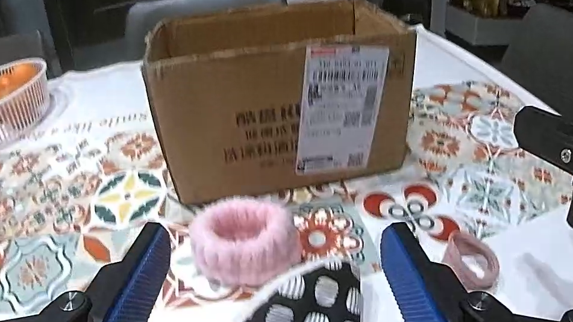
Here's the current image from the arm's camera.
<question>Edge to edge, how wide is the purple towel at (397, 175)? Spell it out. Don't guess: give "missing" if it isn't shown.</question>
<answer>missing</answer>
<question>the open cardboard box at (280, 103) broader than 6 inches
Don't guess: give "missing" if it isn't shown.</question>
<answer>Yes.</answer>
